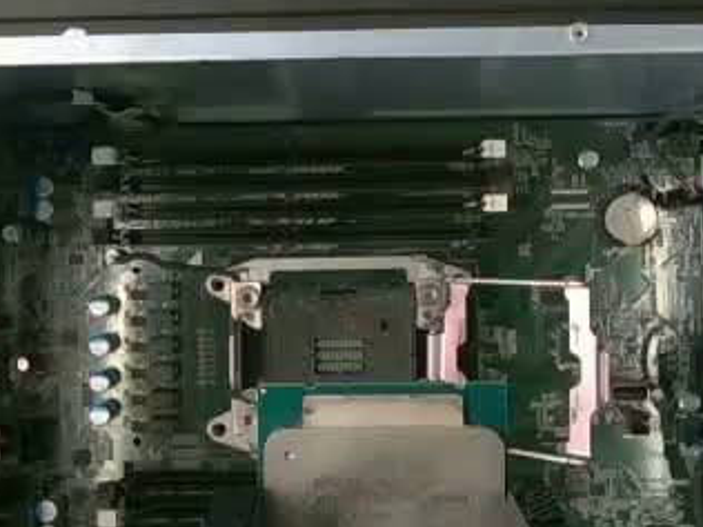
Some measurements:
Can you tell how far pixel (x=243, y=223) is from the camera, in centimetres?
Roughly 34.5 cm.
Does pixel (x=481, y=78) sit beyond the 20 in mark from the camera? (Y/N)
N.
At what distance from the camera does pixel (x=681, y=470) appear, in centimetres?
Looks like 34.8 cm.
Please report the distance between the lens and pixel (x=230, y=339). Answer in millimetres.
Estimated at 340 mm.
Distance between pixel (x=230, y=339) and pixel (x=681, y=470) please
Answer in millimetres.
Around 180 mm.
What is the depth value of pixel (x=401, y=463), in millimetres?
Around 159 mm.
